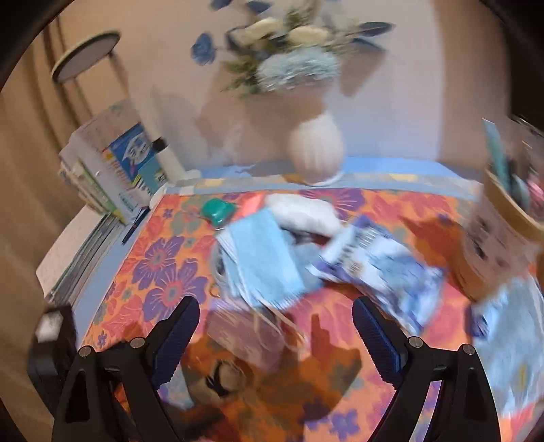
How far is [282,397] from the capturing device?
150 millimetres

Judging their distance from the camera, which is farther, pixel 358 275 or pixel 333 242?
pixel 333 242

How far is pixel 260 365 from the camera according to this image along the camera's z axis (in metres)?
0.16

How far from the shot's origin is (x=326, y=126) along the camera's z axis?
262mm

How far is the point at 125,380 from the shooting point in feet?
0.14

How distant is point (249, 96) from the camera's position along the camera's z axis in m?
0.34

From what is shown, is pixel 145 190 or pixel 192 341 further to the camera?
pixel 145 190

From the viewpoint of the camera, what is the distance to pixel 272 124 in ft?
1.25

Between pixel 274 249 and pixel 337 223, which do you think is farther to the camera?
pixel 337 223

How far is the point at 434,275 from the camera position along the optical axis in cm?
14.6

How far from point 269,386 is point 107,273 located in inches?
16.31

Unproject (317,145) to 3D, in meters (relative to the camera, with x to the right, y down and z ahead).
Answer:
(0.061, -0.137, 0.274)

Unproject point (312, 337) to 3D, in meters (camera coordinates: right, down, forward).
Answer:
(0.036, 0.091, 0.182)

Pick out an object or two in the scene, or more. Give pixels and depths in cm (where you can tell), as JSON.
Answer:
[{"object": "curtain", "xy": [24, 143]}, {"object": "bright flowered tablecloth", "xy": [163, 268], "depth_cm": 30.0}, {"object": "cardboard tub", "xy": [500, 238]}, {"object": "ribbed white vase", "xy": [318, 149], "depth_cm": 27.7}, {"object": "round-topped stand", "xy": [85, 54]}]

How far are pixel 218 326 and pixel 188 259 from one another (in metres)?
0.14

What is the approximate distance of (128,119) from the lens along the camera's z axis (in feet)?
1.28

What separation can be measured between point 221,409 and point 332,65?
393mm

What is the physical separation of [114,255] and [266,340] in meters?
0.44
